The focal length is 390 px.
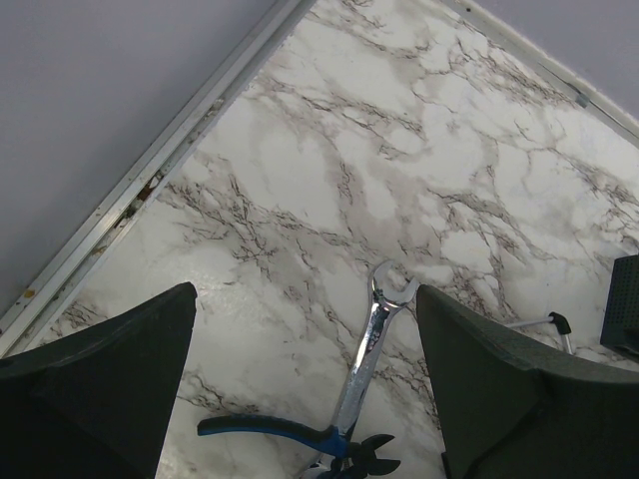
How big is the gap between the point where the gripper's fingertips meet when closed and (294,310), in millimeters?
184

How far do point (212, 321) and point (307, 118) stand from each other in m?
0.20

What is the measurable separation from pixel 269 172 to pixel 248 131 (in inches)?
1.70

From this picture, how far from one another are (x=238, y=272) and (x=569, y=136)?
0.41m

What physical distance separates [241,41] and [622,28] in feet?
1.35

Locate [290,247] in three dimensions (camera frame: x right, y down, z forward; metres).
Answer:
(-0.028, 0.003, 0.339)

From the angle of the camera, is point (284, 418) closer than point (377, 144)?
Yes

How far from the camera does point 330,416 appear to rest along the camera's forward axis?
0.32m

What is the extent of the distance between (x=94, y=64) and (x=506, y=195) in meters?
0.38

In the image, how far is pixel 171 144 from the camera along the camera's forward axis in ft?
1.15

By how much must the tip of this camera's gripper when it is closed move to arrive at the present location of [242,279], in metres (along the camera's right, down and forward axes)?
(-0.060, 0.011, 0.174)

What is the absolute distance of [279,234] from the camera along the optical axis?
340 mm

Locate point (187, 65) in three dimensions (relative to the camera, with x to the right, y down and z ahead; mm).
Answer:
(-121, -159, 345)

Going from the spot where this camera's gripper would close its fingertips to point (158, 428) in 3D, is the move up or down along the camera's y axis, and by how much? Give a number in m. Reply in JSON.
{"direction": "down", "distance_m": 0.036}

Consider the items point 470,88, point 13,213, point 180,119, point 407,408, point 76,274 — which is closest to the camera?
point 13,213

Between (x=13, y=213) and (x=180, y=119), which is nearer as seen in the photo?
(x=13, y=213)

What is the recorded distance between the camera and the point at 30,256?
0.29m

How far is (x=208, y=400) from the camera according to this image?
297 millimetres

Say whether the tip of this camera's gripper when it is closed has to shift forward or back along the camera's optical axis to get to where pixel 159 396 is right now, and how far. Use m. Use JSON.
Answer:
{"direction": "back", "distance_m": 0.034}

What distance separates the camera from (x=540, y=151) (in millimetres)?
435

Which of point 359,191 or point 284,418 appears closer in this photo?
point 284,418

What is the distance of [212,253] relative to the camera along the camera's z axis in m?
0.32

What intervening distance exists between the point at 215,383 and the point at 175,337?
0.19m

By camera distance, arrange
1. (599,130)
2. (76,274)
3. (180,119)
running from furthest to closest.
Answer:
(599,130), (180,119), (76,274)

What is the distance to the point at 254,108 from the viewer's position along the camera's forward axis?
36.1 cm

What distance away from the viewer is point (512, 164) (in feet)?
1.38

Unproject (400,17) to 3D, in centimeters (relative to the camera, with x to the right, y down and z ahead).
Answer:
(8.6, -25.0, 42.8)
